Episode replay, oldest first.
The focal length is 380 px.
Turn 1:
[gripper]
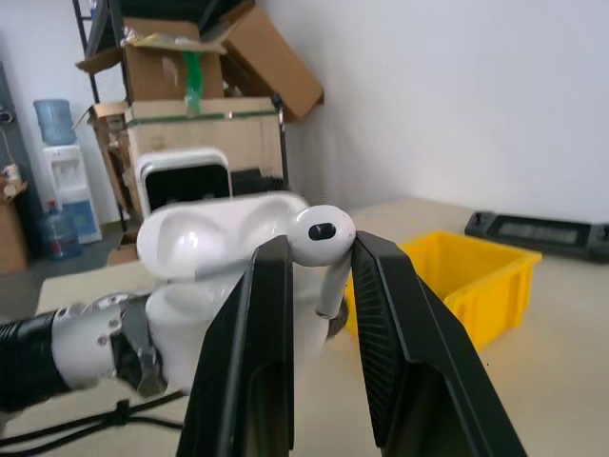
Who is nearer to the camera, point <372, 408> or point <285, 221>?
Point <372, 408> sits closer.
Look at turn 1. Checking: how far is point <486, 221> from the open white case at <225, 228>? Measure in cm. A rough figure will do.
My estimate is 65 cm.
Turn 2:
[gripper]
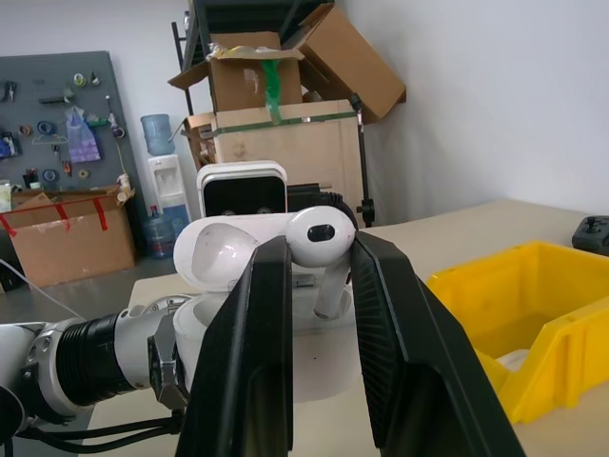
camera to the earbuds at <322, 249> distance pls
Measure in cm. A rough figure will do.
The depth is 10 cm.
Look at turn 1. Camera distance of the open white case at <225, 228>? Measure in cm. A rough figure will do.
About 12 cm.
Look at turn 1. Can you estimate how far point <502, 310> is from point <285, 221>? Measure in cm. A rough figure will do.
Around 33 cm, point to point.
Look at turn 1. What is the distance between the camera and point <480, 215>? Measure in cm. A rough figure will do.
The depth is 69 cm.
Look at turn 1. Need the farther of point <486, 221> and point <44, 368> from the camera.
It would be point <486, 221>.
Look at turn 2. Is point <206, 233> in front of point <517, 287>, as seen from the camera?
yes
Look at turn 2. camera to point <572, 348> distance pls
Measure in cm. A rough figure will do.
Point <572, 348> sits about 26 cm away.
